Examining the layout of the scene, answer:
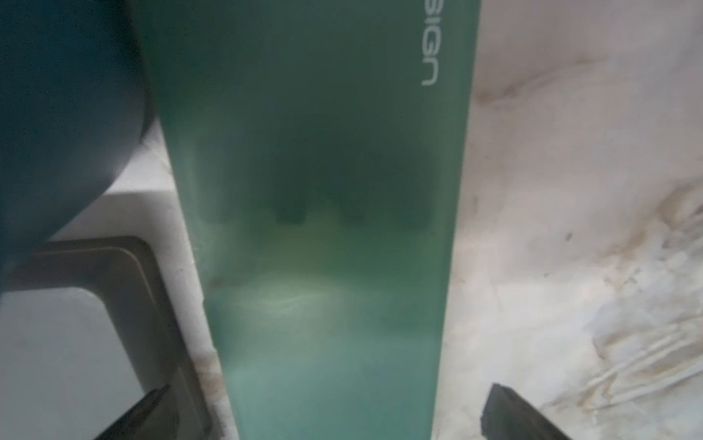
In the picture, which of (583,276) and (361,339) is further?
(583,276)

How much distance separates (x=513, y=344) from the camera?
137 millimetres

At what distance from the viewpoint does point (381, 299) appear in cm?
9.4

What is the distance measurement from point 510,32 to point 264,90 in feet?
0.222

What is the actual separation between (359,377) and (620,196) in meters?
0.100

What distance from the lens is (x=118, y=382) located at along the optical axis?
105 mm

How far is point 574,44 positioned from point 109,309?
150 millimetres

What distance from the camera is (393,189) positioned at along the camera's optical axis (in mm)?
80

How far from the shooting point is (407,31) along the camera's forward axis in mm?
66

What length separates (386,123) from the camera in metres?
0.074

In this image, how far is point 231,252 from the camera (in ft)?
0.281

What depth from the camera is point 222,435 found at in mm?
157

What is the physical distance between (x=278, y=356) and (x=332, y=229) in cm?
4.5

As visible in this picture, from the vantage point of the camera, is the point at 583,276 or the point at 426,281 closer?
the point at 426,281

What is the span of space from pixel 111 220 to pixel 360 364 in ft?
0.314

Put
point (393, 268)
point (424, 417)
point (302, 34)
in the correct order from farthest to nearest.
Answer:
point (424, 417), point (393, 268), point (302, 34)

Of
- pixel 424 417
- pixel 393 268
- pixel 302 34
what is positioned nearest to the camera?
pixel 302 34

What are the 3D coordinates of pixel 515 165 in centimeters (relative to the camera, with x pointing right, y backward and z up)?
(5.1, -10.6, 1.6)

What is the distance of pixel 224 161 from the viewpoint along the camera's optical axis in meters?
0.075

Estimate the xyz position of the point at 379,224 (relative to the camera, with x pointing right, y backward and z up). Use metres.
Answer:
(0.007, -0.084, -0.001)

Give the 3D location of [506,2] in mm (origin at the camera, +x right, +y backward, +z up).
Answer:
(40, -87, 52)

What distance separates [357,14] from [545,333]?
0.425ft

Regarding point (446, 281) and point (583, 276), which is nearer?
point (446, 281)
